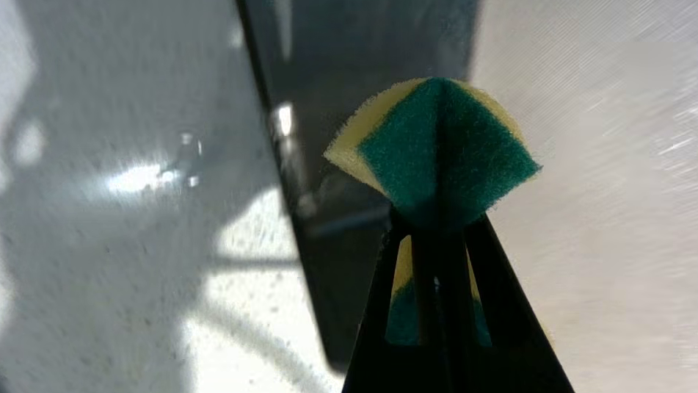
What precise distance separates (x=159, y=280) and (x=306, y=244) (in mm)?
77

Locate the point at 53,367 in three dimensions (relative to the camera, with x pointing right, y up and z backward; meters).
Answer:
(-0.149, -0.087, -0.250)

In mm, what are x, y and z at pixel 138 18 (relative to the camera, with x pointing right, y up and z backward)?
(-94, 80, -226)

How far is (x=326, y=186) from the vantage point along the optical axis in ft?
0.85

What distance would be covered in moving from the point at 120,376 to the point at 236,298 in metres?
0.07

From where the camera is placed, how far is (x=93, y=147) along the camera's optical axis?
0.765 ft

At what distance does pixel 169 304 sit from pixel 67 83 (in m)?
0.12

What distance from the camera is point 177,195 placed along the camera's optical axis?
0.24 metres

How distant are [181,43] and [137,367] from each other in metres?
0.17

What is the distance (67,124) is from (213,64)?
0.07 m

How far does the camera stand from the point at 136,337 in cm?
25.6

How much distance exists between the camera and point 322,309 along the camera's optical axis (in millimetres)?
274

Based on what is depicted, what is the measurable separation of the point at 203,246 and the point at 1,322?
100 mm

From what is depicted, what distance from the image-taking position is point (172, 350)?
0.26m

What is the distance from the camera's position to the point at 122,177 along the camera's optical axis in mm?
238

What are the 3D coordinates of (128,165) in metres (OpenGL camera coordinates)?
(-0.104, 0.014, -0.238)

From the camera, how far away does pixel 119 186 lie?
239 mm

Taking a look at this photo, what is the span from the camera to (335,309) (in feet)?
0.91
